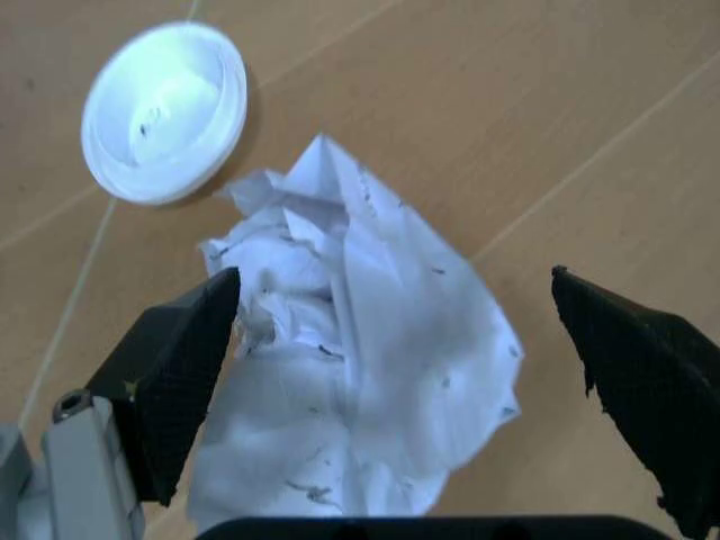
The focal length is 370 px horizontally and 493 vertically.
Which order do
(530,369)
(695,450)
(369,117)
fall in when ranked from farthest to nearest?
(369,117) → (530,369) → (695,450)

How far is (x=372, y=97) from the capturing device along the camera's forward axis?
0.21m

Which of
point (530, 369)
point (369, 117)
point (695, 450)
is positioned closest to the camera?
point (695, 450)

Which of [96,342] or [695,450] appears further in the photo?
[96,342]

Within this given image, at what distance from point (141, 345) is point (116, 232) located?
138 millimetres

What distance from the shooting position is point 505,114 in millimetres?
206

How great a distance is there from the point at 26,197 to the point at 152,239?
0.258 feet

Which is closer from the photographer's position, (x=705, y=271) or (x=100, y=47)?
(x=705, y=271)

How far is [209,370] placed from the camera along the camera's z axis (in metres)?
0.10

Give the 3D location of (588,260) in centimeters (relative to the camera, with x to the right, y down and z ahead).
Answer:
(11.6, -0.6, 18.1)

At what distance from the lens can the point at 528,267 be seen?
0.592 ft

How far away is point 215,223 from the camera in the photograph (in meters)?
0.19

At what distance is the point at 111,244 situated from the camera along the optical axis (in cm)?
18.8

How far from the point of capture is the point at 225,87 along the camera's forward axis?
0.20 m

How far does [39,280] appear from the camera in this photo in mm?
184

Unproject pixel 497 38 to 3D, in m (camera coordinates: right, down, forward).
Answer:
(0.087, -0.110, 0.222)

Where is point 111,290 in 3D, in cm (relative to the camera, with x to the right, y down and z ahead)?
(-12.4, 0.6, 18.1)

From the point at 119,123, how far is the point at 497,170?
212 mm

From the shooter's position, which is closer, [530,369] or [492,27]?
[530,369]

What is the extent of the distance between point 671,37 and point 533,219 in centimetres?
14.0

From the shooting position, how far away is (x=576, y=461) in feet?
0.51

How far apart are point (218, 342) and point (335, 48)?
170 millimetres
